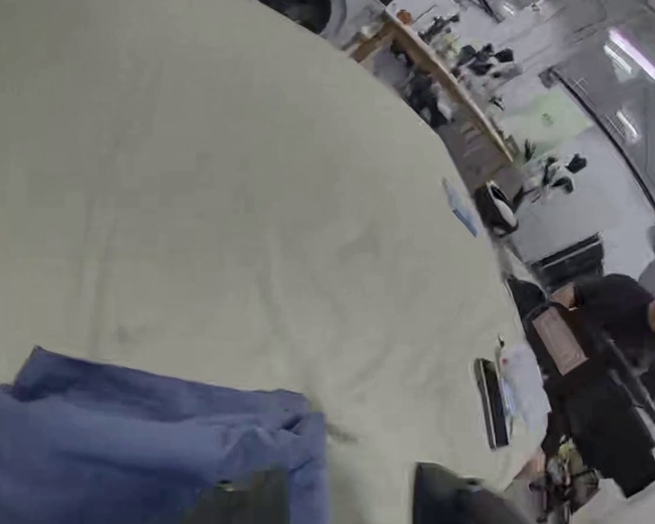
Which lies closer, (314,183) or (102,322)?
(102,322)

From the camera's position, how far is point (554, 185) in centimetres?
331.0

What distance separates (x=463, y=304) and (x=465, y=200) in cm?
56.1

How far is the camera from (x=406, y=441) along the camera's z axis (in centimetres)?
30.7

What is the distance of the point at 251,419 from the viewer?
0.206 m

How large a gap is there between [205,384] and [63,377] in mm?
93

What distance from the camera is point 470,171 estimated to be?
463.0cm

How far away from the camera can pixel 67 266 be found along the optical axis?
0.568 ft

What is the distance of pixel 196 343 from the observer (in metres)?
0.211

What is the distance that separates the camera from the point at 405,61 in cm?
558.1

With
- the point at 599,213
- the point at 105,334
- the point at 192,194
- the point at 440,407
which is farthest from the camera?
the point at 599,213

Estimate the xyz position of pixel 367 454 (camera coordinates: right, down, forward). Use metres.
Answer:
(0.036, 0.174, 0.265)

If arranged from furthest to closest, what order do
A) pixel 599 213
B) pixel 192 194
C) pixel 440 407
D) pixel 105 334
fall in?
pixel 599 213, pixel 440 407, pixel 192 194, pixel 105 334

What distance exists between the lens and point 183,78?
33.9cm

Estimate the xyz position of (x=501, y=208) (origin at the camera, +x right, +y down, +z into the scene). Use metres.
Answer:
(2.078, -0.717, 3.659)

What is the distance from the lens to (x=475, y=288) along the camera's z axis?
2.211 ft

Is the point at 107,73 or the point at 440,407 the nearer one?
the point at 107,73

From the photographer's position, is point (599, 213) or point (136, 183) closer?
point (136, 183)

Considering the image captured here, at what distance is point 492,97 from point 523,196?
4.607 feet

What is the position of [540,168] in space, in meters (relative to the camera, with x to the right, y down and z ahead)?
(2.622, -1.292, 3.552)

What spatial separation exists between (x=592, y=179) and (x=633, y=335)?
5.447 m

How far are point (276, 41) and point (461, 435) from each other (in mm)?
788

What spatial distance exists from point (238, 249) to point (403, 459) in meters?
0.262
